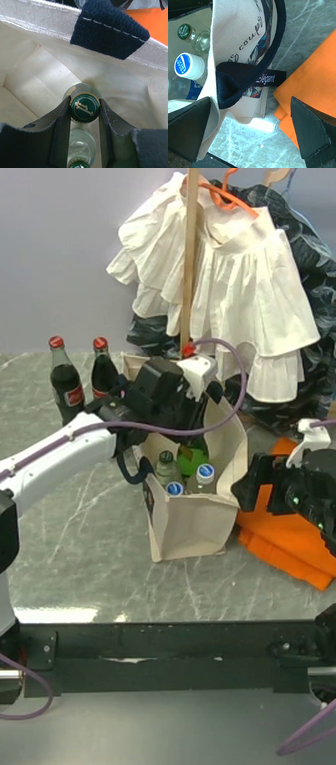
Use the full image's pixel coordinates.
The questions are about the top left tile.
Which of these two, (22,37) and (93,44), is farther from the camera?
(22,37)

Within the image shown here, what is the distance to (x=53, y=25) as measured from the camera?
0.077 metres

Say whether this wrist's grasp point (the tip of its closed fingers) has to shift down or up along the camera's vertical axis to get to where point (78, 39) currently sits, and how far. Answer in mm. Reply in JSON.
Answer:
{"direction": "up", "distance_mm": 45}

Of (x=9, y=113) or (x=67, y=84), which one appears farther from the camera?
(x=67, y=84)

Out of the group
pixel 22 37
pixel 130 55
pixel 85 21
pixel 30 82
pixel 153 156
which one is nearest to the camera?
pixel 153 156

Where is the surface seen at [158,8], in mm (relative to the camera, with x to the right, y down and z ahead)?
(182, -186, 325)

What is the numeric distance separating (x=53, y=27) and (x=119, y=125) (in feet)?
0.225

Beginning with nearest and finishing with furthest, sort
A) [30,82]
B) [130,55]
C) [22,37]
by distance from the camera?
[130,55] → [22,37] → [30,82]

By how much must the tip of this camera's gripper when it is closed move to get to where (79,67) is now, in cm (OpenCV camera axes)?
(-1.1, -5.3, 12.7)

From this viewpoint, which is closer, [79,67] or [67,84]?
[79,67]

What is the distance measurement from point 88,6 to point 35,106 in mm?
281

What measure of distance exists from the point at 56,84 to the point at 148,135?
0.967ft

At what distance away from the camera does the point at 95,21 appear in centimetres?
6.6

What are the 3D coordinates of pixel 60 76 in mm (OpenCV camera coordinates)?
(-55, -16, 318)

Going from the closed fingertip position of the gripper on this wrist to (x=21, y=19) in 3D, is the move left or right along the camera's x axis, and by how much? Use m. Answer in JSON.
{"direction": "left", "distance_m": 0.038}

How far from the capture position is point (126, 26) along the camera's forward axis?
0.221 feet

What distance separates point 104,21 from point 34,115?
282 millimetres

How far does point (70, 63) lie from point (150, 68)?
0.200 m

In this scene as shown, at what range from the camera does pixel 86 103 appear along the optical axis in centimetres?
12.4

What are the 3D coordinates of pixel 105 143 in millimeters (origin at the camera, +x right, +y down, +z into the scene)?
(5, 14, 31)

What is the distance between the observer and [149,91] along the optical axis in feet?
0.573

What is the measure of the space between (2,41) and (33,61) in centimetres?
11.9

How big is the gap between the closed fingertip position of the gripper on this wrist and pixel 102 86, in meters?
0.136

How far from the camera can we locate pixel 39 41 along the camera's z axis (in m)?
0.251

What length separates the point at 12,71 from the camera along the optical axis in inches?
11.69

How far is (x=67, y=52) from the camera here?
0.233m

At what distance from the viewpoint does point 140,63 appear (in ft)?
0.338
